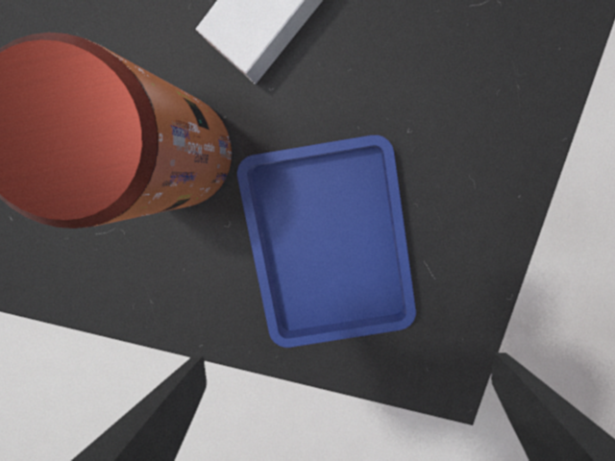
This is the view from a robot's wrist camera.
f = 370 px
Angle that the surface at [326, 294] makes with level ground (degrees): 0°
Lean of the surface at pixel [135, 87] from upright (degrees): 44°
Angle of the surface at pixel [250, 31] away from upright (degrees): 90°
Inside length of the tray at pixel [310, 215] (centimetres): 11.7 centimetres
